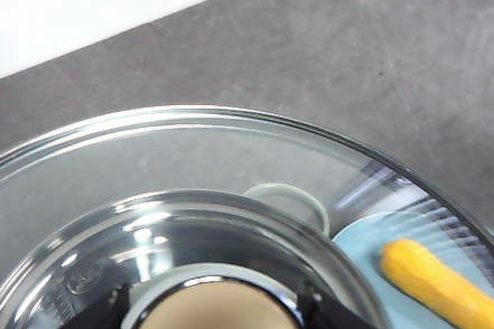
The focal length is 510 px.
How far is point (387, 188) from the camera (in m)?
0.205
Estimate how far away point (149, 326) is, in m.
0.103
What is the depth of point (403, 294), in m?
0.455
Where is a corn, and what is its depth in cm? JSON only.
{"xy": [453, 294], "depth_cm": 42.3}
